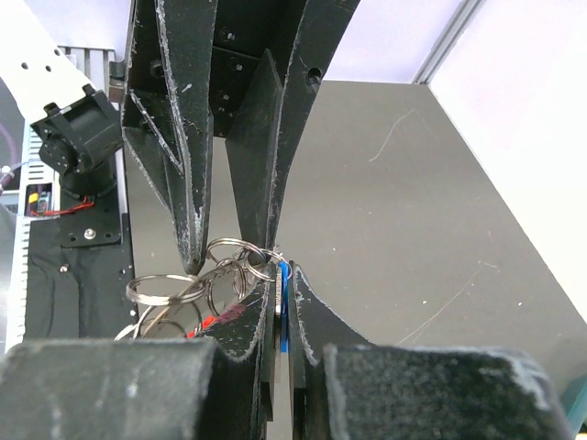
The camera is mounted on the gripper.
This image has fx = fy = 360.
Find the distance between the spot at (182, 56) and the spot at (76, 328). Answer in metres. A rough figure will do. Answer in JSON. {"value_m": 0.39}
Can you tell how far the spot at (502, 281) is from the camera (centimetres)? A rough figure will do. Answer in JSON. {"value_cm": 62}
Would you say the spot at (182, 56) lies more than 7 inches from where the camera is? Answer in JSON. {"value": false}
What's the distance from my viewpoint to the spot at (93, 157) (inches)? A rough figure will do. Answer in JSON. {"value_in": 16}
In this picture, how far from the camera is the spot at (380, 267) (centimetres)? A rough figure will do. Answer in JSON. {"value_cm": 56}
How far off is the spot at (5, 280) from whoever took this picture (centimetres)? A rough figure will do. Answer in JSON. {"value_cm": 41}
